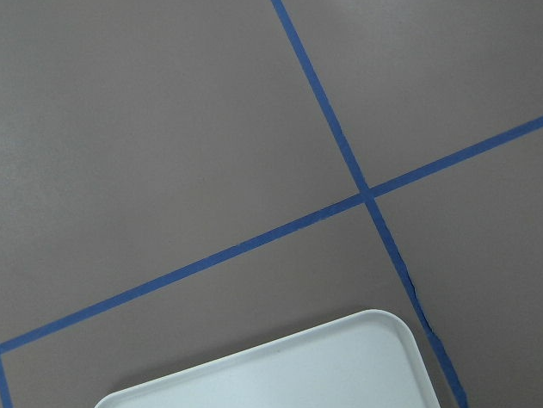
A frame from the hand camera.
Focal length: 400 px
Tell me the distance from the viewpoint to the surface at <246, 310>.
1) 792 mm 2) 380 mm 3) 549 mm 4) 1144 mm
2
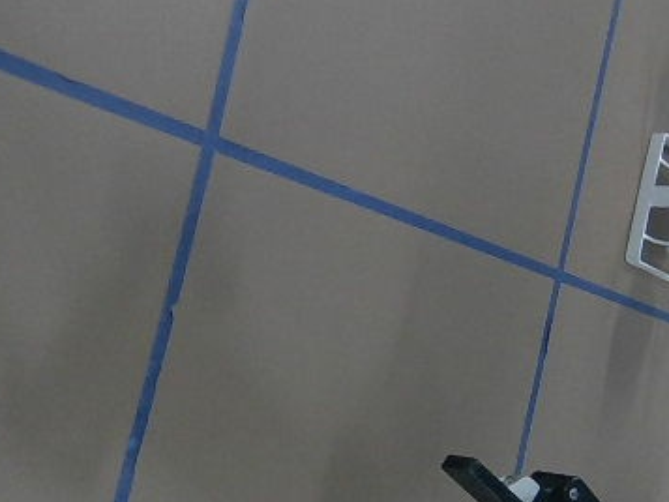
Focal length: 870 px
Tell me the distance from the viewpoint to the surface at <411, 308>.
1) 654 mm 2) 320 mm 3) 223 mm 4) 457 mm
1
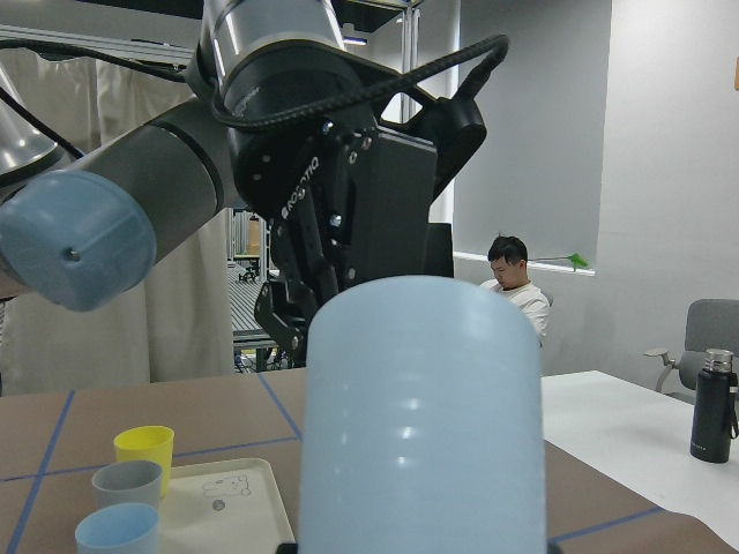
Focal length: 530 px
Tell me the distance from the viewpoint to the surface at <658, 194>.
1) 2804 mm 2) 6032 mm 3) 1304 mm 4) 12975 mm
1
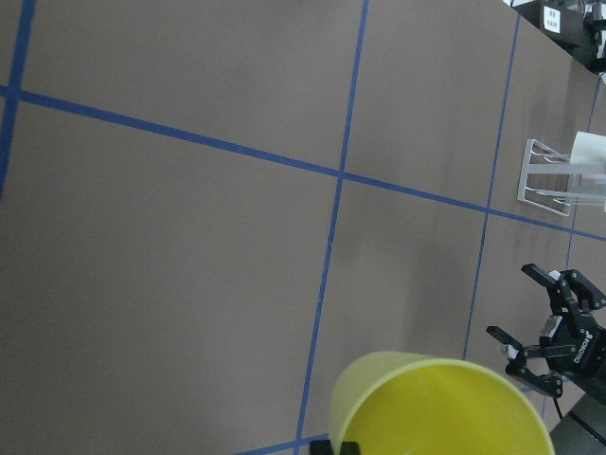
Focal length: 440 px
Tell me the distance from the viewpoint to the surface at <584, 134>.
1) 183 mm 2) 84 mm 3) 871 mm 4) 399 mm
3
